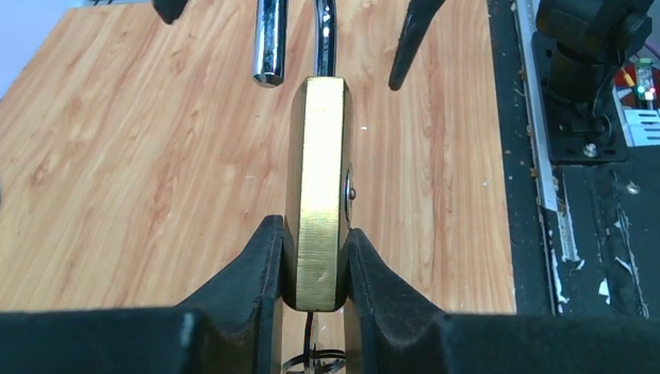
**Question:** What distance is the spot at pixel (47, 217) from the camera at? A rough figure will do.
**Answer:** About 53 centimetres.

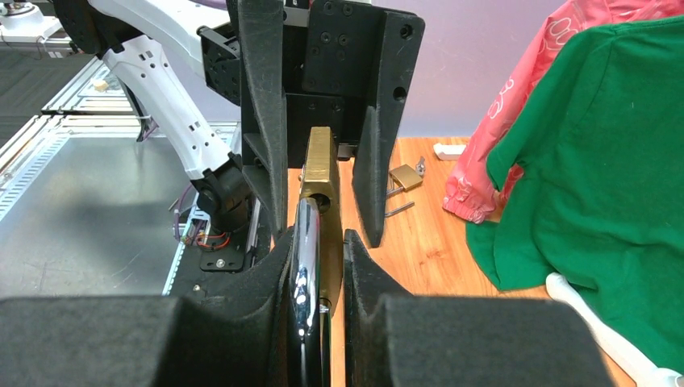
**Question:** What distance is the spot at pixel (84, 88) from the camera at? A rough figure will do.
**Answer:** About 93 centimetres.

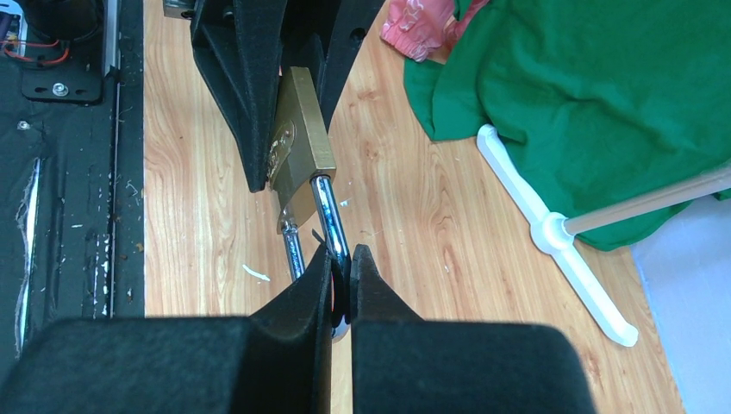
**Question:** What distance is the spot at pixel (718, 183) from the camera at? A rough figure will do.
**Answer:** About 35 centimetres.

